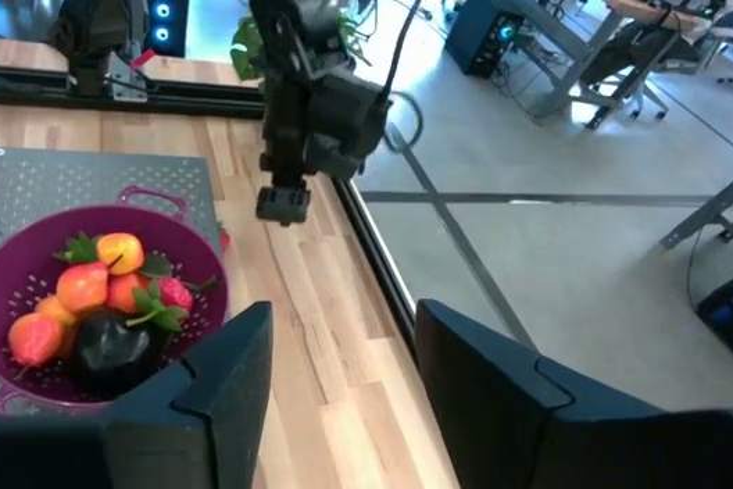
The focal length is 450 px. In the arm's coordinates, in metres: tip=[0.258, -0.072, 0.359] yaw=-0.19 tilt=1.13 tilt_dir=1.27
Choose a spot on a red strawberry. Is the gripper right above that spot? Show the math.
Red strawberry: pixel (177, 296)
Spot straight below the gripper: below the picture
Gap right in the picture ≈ -0.063 m
Gap up in the picture ≈ 0.116 m
Picture right, in the arm's axes = (cos(yaw), sin(yaw)) = (cos(-0.19), sin(-0.19)) = (0.982, -0.189)
Picture up, in the arm's axes = (-sin(yaw), cos(yaw)) = (0.189, 0.982)
Move = gap right × picture right + gap up × picture up = -0.063 × (0.982, -0.189) + 0.116 × (0.189, 0.982) = (-0.040, 0.126) m
Target = tip + move = (0.258, -0.072) + (-0.040, 0.126) = (0.218, 0.054) m
Length of the move = √((-0.040)² + 0.126²) = 0.132 m
Lined up (within 0.02 m)? 0.132 ≥ 0.02, so no
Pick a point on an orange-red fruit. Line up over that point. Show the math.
Orange-red fruit: pixel (121, 252)
Spot straight below the gripper: below the picture
Gap right in the picture ≈ -0.105 m
Gap up in the picture ≈ 0.144 m
Picture right, in the arm's axes = (cos(yaw), sin(yaw)) = (cos(-0.19), sin(-0.19)) = (0.982, -0.189)
Picture up, in the arm's axes = (-sin(yaw), cos(yaw)) = (0.189, 0.982)
Move = gap right × picture right + gap up × picture up = -0.105 × (0.982, -0.189) + 0.144 × (0.189, 0.982) = (-0.076, 0.161) m
Target = tip + move = (0.258, -0.072) + (-0.076, 0.161) = (0.182, 0.089) m
Length of the move = √((-0.076)² + 0.161²) = 0.178 m
Already lined up (within 0.02 m)? 0.178 ≥ 0.02, so no
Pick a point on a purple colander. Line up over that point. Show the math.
Purple colander: pixel (15, 278)
Spot straight below the gripper: below the picture
Gap right in the picture ≈ -0.170 m
Gap up in the picture ≈ 0.127 m
Picture right, in the arm's axes = (cos(yaw), sin(yaw)) = (cos(-0.19), sin(-0.19)) = (0.982, -0.189)
Picture up, in the arm's axes = (-sin(yaw), cos(yaw)) = (0.189, 0.982)
Move = gap right × picture right + gap up × picture up = -0.170 × (0.982, -0.189) + 0.127 × (0.189, 0.982) = (-0.143, 0.157) m
Target = tip + move = (0.258, -0.072) + (-0.143, 0.157) = (0.115, 0.085) m
Length of the move = √((-0.143)² + 0.157²) = 0.212 m
Already lined up (within 0.02 m)? 0.212 ≥ 0.02, so no
